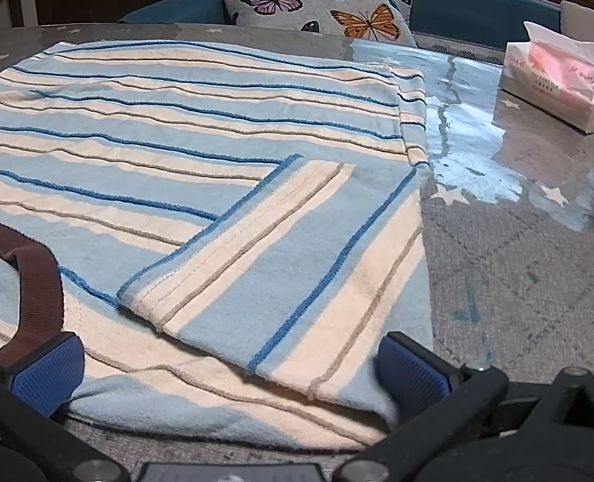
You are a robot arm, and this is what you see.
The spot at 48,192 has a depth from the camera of 0.229 metres.
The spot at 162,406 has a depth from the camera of 0.132 metres.
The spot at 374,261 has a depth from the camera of 0.191 metres.
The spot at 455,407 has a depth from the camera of 0.078 metres.
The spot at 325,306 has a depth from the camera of 0.172 metres.
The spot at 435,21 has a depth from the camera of 1.627 metres.
